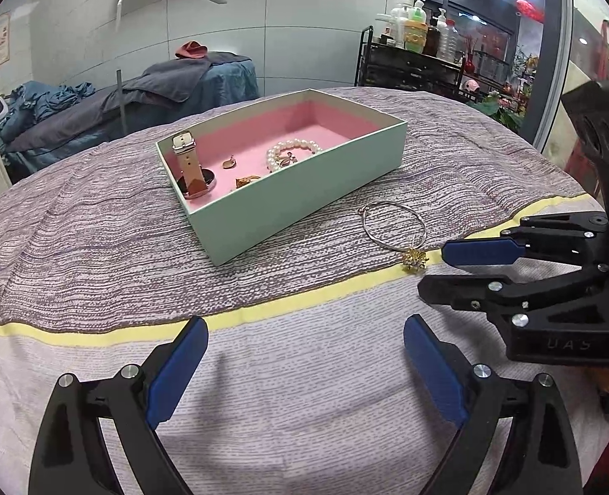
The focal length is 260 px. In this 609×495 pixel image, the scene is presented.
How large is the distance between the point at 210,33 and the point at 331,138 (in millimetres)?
1333

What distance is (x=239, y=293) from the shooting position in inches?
5.95

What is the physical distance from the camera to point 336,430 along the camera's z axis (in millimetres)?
95

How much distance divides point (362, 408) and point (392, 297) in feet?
0.222

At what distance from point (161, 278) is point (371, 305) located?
0.460 feet

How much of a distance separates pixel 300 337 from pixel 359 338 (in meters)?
0.031

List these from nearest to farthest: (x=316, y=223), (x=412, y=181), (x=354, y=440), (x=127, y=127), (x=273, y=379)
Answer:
(x=354, y=440)
(x=273, y=379)
(x=316, y=223)
(x=412, y=181)
(x=127, y=127)

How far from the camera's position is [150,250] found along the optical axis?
178 mm

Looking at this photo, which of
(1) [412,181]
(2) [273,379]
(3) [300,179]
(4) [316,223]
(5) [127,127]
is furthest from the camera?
(5) [127,127]

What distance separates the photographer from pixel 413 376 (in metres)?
0.110

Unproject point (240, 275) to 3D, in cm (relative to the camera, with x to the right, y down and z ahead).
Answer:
(-4.1, 1.8, 16.2)

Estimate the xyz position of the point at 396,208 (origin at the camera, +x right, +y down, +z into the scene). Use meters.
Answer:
(0.075, -0.032, 0.199)

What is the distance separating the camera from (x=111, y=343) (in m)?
0.122

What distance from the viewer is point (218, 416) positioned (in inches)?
3.89

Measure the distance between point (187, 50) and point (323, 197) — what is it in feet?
2.938

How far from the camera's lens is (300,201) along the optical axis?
0.180 meters

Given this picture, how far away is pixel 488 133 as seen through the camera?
36.5 cm

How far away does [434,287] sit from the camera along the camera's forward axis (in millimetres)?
129

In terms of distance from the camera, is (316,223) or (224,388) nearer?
(224,388)

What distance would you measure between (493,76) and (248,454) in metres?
5.308

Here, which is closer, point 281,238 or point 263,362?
point 263,362

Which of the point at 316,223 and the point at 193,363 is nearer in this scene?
the point at 193,363

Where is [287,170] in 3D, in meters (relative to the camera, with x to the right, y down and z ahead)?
(-0.011, -0.048, 0.154)
